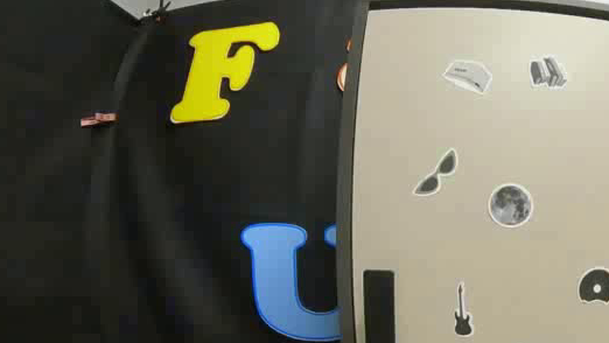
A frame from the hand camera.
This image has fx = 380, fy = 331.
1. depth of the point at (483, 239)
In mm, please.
Approx. 339 mm
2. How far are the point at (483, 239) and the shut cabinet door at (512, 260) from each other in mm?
Approx. 39 mm
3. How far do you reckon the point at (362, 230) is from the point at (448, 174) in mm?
Approx. 110 mm
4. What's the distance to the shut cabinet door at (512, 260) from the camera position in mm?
Approx. 325 mm
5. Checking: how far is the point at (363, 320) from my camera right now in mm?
Approx. 368 mm
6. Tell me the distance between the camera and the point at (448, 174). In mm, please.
Approx. 363 mm
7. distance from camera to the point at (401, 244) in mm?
Approx. 367 mm
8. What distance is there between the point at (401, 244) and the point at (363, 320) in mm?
Approx. 102 mm
